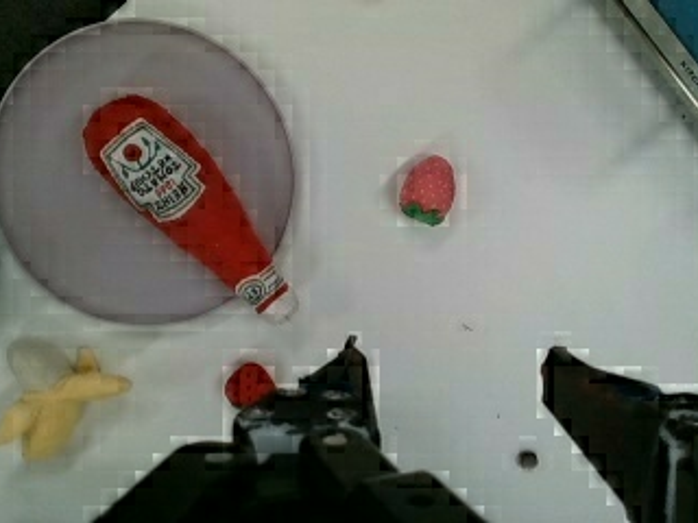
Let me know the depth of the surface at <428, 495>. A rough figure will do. Maybe 9 centimetres.
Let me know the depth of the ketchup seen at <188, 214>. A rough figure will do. Maybe 49 centimetres.
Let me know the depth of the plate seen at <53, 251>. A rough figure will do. Maybe 53 centimetres.
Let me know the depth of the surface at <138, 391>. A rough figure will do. Maybe 55 centimetres.
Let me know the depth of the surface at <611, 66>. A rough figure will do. Maybe 56 centimetres.
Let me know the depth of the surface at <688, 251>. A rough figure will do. Maybe 56 centimetres.
